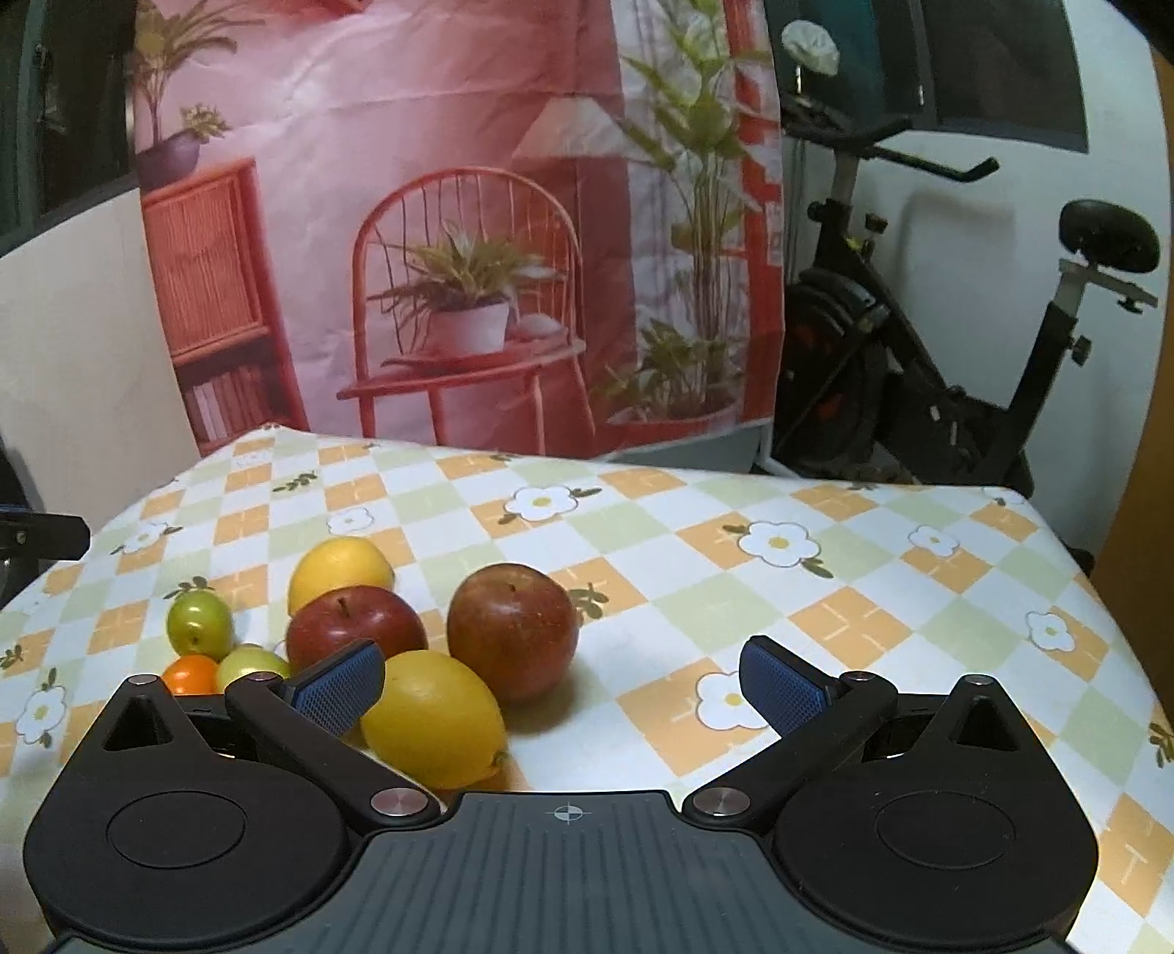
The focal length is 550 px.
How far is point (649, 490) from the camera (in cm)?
42.5
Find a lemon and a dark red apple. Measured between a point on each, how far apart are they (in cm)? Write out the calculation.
Lemon: at (434, 720), depth ≈ 19.1 cm
Dark red apple: at (511, 629), depth ≈ 22.4 cm
Difference across the image ≈ 4.0 cm
Depth difference = 22.4 - 19.1 = 3.3 cm
Straight-line distance = √(difference across the image² + depth difference²) = √(4.0² + 3.3²) = 5.2 cm
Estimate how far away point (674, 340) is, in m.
1.067
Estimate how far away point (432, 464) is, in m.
0.501
